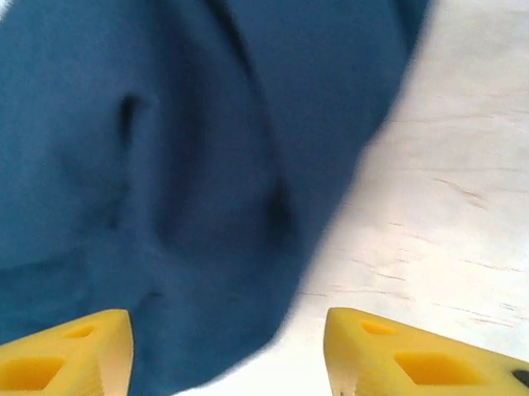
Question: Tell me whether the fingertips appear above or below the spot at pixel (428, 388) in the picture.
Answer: above

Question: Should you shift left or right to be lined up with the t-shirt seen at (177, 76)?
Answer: left

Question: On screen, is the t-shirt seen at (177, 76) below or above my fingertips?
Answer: above

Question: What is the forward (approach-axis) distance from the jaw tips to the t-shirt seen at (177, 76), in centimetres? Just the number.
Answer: 10.6

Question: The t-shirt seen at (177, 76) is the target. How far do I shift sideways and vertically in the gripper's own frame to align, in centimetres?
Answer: left: 2.0 / up: 3.3

